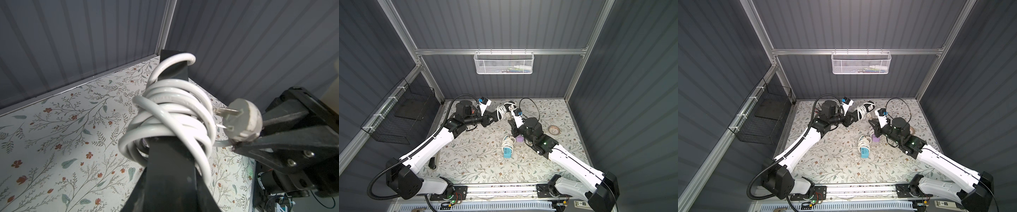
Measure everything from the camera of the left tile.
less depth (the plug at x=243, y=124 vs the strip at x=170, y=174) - The strip
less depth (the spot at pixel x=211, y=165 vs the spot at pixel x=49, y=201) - The spot at pixel x=49, y=201
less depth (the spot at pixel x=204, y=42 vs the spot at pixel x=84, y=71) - The spot at pixel x=84, y=71
